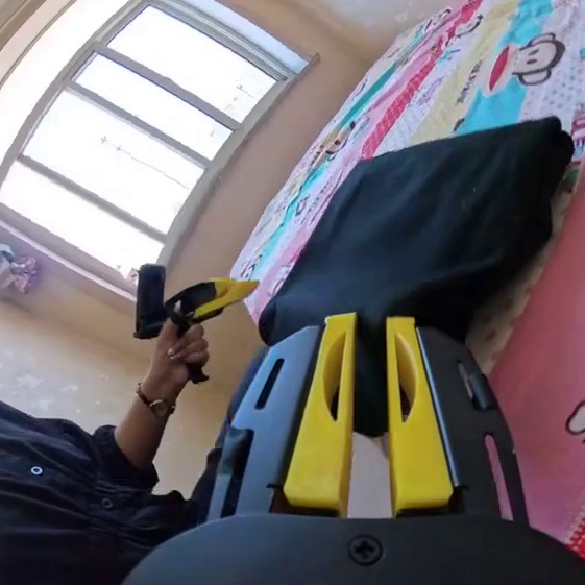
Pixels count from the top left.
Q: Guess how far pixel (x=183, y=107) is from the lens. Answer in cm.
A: 161.0 centimetres
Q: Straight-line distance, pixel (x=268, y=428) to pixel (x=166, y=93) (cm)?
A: 213.1 centimetres
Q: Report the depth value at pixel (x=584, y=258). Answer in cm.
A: 14.3 centimetres
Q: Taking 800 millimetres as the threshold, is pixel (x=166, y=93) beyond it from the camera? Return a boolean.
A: true
